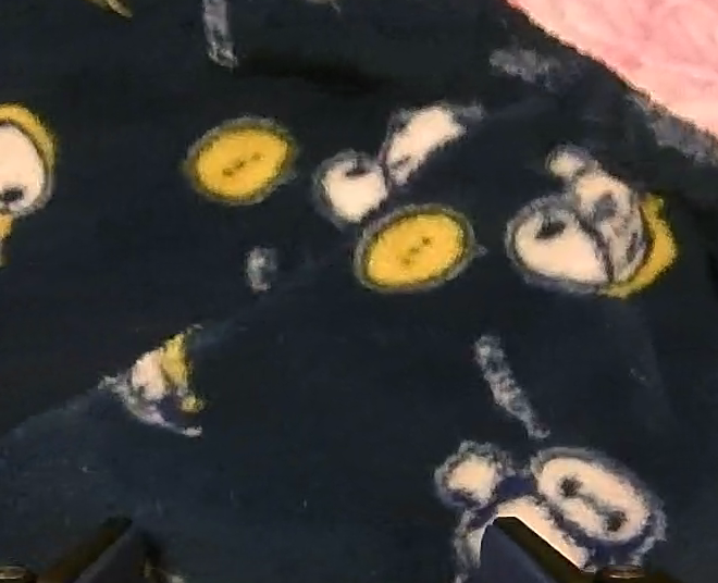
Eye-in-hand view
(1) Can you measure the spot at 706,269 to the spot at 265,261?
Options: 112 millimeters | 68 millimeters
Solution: 112 millimeters
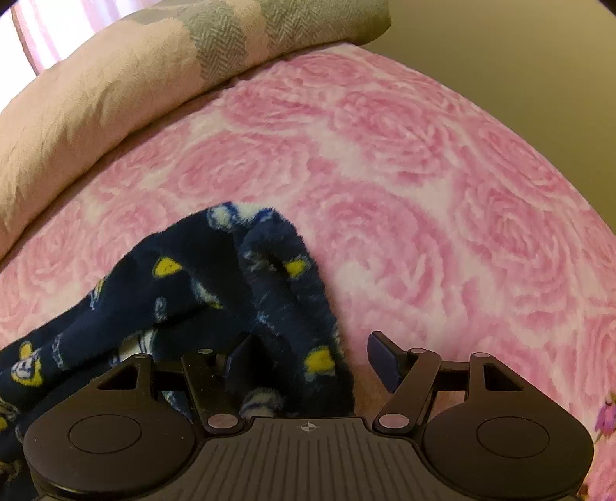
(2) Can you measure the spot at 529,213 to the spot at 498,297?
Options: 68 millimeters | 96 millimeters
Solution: 96 millimeters
